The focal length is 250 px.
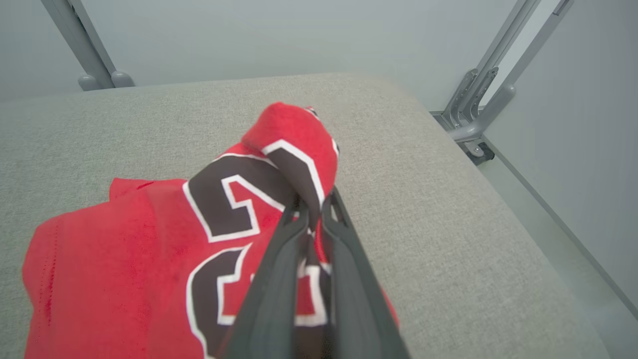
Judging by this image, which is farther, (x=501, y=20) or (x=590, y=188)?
(x=501, y=20)

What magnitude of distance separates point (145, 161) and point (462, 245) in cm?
30.7

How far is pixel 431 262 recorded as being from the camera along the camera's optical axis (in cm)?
20.6

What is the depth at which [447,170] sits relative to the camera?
27.9cm

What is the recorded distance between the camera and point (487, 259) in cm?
21.6

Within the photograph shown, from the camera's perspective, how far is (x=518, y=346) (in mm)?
175

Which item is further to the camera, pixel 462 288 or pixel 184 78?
pixel 184 78

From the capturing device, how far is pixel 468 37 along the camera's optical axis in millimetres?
665

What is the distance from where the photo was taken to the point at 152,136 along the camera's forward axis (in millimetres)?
256

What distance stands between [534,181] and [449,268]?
2.057 ft

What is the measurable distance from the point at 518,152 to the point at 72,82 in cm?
112.7

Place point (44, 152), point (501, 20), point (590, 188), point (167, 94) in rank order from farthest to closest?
point (501, 20), point (590, 188), point (167, 94), point (44, 152)

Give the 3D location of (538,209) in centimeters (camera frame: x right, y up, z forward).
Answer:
(58.0, -8.9, 62.5)

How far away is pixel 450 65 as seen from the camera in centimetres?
72.9

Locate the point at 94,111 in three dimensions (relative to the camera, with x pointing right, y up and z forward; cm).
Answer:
(-26.4, 7.5, 28.1)

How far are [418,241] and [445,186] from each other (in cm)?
8.1

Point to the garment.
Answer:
(150, 269)

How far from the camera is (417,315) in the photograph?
180mm
